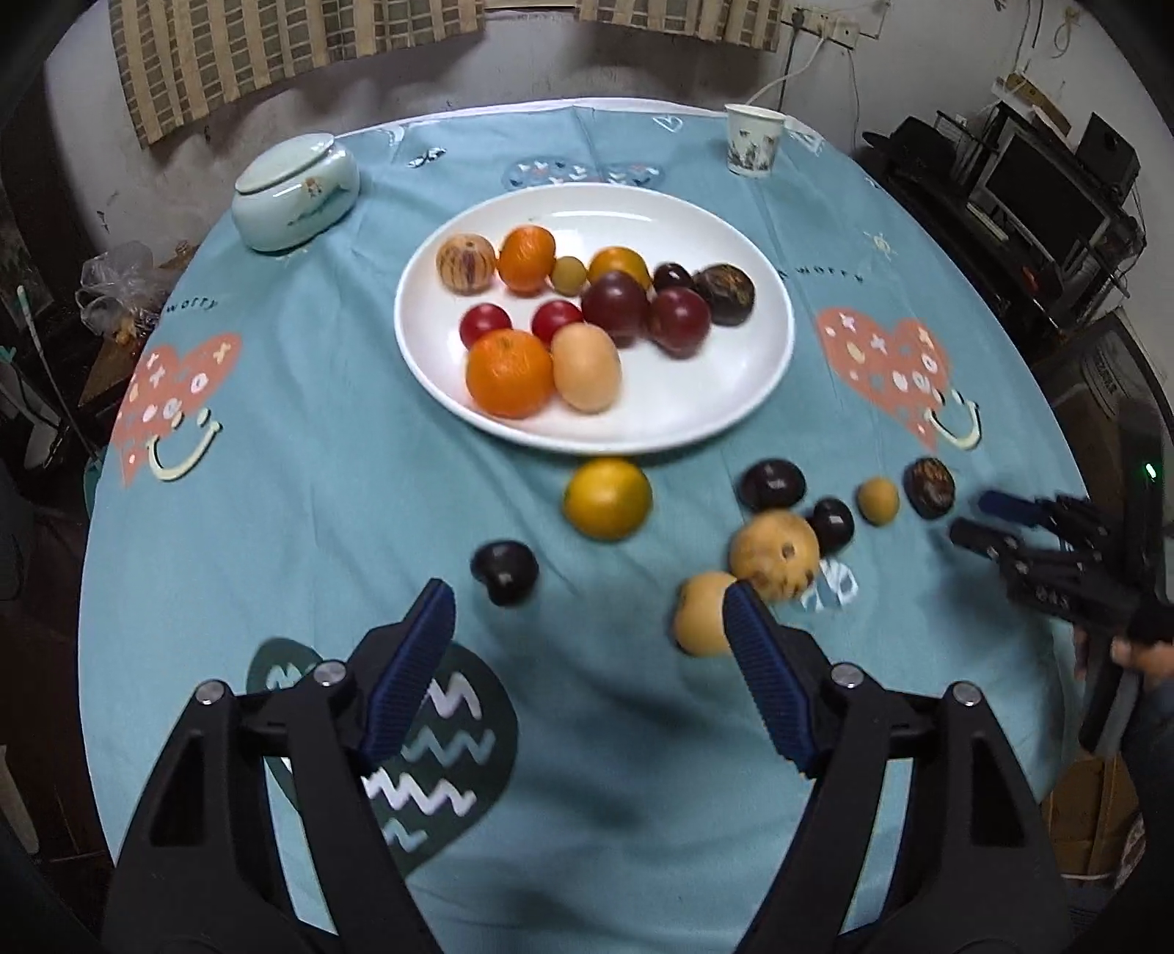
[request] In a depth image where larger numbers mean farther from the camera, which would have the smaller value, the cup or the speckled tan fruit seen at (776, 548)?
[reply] The speckled tan fruit
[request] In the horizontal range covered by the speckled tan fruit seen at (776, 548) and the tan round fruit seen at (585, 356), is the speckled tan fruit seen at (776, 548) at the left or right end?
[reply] Right
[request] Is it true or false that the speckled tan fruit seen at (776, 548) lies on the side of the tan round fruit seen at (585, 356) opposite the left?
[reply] True
